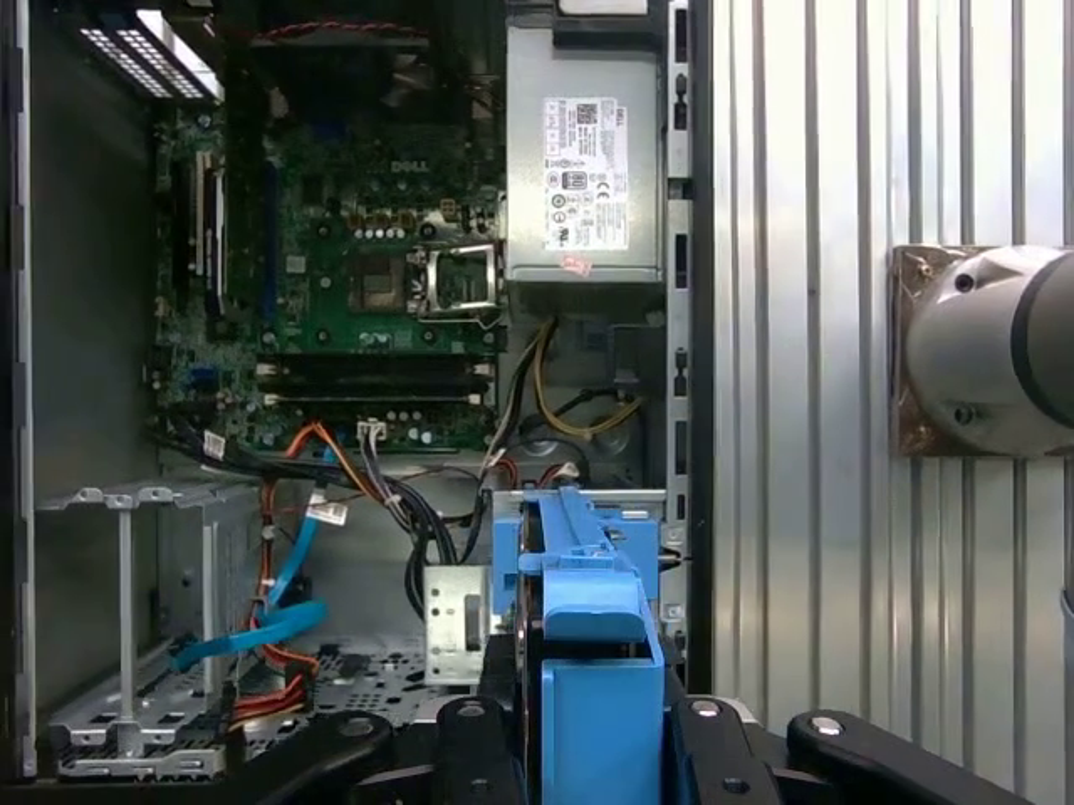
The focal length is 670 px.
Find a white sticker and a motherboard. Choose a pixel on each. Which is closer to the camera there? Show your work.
White sticker: pixel (583, 126), depth ≈ 33.6 cm
Motherboard: pixel (329, 284), depth ≈ 47.1 cm
Comparison: 33.6 < 47.1
Answer: white sticker
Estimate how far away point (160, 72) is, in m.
0.422
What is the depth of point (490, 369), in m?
0.469
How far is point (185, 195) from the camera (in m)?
0.466
